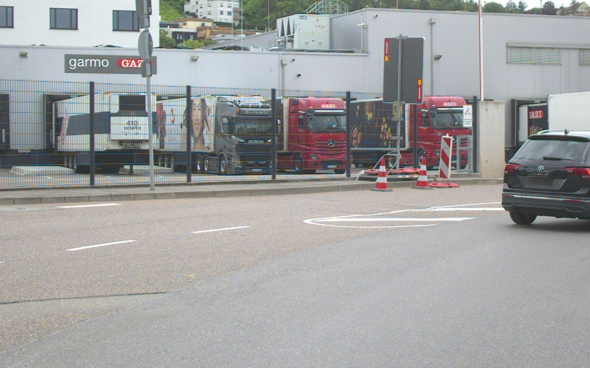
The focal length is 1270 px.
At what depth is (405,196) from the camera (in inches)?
1074

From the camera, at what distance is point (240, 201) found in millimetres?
24302

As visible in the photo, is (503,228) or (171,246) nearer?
(171,246)

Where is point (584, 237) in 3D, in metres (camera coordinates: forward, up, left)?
(19.22, -0.81, -4.39)

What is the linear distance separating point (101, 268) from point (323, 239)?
4.81 m

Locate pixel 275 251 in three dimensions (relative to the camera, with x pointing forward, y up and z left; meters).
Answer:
(15.94, -0.85, 0.25)

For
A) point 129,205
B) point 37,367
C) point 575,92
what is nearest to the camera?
point 37,367

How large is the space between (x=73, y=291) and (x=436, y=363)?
422 centimetres

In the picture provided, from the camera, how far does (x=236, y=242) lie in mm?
16817

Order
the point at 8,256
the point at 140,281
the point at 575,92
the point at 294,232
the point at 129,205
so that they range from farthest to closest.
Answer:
1. the point at 575,92
2. the point at 129,205
3. the point at 294,232
4. the point at 8,256
5. the point at 140,281

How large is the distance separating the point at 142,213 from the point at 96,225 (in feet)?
8.32

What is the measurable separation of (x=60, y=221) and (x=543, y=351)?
425 inches

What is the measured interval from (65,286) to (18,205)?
978 cm

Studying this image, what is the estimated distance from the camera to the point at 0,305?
10.8 meters

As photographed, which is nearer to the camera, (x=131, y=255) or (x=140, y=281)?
(x=140, y=281)

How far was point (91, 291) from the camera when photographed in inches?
467

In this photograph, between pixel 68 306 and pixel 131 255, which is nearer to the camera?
pixel 68 306

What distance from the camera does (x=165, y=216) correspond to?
20322 millimetres

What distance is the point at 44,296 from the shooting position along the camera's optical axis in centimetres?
1155

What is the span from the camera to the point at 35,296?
37.8ft

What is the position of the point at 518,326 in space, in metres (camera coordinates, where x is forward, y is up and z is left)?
(10.83, -1.21, -1.90)

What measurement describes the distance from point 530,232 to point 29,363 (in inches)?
501

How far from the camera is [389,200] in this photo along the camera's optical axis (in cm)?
2605
